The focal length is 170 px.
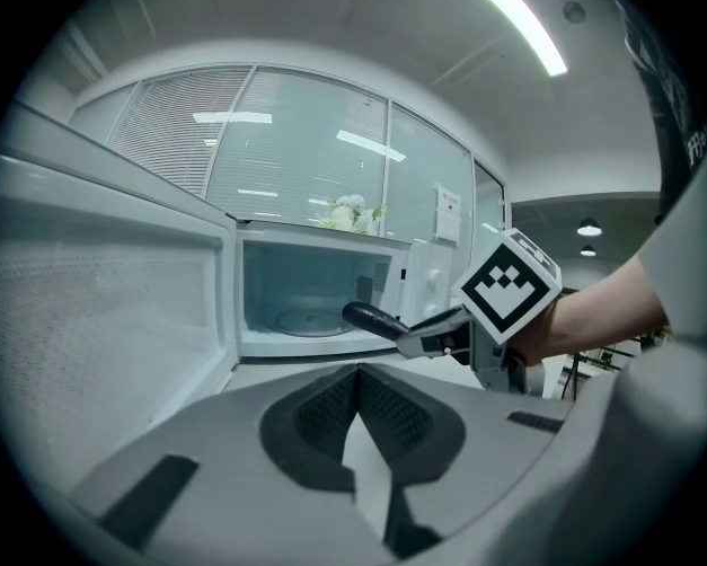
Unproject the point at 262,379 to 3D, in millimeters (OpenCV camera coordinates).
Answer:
(-151, 159, 240)

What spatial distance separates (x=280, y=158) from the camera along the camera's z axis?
802 millimetres

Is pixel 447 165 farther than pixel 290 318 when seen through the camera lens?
Yes

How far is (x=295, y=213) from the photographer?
0.885m

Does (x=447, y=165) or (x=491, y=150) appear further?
(x=491, y=150)

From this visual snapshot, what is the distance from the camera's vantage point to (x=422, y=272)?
0.331 meters

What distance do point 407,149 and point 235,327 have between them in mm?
1519

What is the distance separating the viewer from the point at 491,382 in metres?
0.129

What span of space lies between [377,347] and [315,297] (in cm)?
29.9

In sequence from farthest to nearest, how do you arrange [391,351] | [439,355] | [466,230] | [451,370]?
[466,230]
[391,351]
[451,370]
[439,355]

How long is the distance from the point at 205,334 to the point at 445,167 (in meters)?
1.854

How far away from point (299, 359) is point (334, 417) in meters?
0.273

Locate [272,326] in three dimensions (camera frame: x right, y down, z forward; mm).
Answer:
(-180, 97, 352)

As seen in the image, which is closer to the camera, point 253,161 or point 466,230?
point 253,161

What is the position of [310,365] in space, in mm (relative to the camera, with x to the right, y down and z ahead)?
(-83, 160, 304)

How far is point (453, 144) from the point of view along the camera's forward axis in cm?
126.8

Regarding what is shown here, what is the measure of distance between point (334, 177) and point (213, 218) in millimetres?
950

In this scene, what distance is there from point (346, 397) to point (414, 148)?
160.7 centimetres

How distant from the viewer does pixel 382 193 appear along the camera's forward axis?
1055 millimetres

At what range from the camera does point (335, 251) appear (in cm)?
31.4

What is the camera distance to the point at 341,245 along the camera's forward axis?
11.73 inches

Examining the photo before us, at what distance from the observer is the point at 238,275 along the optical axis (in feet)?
0.806

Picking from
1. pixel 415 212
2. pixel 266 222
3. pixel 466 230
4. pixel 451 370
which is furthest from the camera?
pixel 466 230
